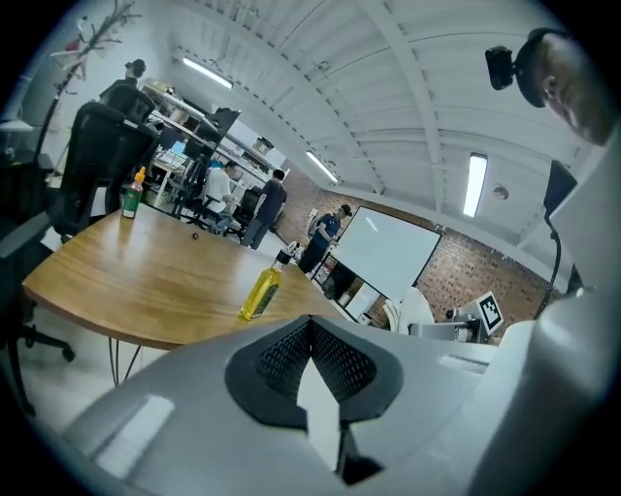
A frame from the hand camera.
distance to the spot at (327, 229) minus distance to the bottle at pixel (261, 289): 2.0m
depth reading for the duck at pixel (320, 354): Not in view
